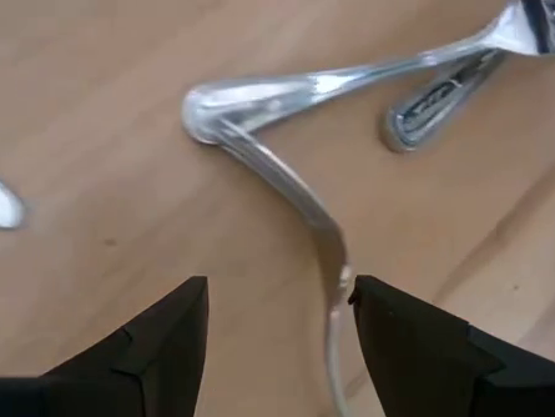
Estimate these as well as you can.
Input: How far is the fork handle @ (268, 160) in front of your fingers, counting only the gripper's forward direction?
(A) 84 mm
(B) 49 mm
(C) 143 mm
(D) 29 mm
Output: (B)
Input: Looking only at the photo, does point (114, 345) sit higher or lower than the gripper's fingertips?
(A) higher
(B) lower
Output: (B)
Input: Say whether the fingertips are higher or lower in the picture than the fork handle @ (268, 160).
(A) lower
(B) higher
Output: (A)
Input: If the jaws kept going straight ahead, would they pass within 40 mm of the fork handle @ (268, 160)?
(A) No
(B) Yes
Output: (B)
